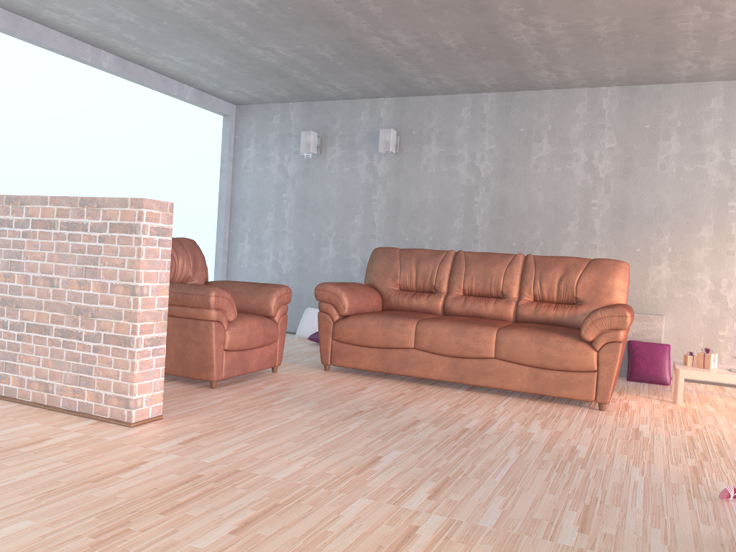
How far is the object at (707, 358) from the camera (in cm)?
439.9
